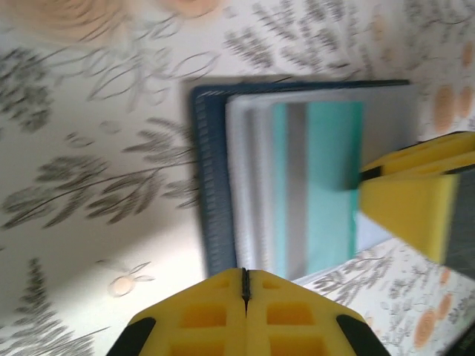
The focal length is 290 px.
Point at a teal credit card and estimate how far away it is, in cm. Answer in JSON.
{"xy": [317, 135], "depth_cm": 13.5}
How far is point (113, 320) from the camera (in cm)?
10.7
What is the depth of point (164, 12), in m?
0.101
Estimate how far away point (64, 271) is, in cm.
9.6
